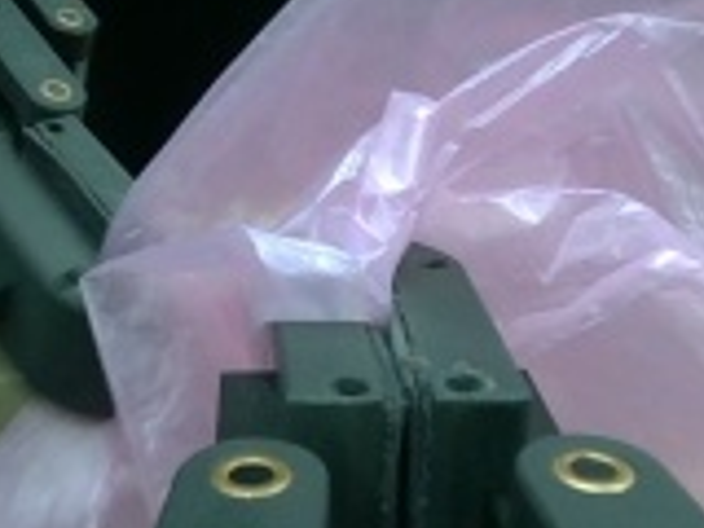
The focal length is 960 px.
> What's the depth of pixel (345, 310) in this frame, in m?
The camera is 0.10 metres from pixel (345, 310).
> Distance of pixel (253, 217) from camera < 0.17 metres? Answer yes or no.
yes
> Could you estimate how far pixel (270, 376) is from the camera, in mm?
88 millimetres.
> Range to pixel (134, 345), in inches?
Roughly 4 inches.
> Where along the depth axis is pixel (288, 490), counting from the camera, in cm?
7 centimetres.
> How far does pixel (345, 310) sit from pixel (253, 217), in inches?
Looks like 1 inch.
